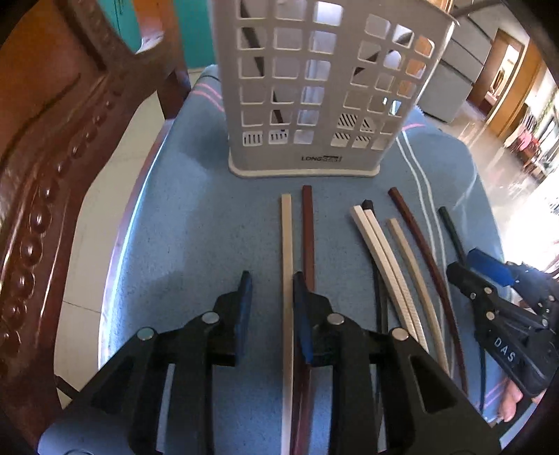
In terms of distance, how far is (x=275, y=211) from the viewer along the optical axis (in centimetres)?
15.3

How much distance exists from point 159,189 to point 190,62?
4.769 ft

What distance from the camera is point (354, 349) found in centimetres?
6.1

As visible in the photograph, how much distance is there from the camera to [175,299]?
113 millimetres

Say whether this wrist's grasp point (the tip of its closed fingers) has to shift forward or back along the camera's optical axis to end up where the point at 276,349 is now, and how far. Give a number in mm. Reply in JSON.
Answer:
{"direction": "back", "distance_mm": 22}

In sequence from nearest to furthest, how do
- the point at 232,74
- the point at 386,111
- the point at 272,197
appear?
the point at 232,74
the point at 386,111
the point at 272,197

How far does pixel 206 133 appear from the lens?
167 mm

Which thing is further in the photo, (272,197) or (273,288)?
(272,197)

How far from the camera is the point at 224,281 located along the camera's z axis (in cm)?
12.6

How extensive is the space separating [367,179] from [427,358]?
0.512 feet

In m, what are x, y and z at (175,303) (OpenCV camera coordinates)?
(-0.056, 0.046, 0.112)

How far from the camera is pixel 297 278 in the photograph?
11.8 centimetres

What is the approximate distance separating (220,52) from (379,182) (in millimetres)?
162

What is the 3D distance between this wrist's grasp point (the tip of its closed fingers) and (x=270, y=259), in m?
0.014

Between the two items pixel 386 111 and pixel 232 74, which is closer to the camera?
pixel 232 74

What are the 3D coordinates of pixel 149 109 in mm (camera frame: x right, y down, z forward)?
(-650, -625, 906)

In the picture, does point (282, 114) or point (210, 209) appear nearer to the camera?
point (282, 114)

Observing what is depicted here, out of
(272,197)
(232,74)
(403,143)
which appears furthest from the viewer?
(403,143)

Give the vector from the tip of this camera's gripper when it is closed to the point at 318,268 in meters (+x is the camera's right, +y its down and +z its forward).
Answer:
(0.031, -0.007, 0.004)

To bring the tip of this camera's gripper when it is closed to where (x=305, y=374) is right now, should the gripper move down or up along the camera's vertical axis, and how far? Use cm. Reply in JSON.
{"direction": "down", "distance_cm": 5.1}

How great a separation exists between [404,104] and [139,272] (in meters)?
0.200

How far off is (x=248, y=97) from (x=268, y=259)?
100 millimetres

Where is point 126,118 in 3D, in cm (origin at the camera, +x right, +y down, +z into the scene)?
(-9.4, -7.0, 10.5)

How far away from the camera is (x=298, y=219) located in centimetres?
15.1

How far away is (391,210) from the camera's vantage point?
0.161 m

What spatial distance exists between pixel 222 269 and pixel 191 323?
2.21 inches

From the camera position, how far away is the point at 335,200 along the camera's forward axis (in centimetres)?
16.1
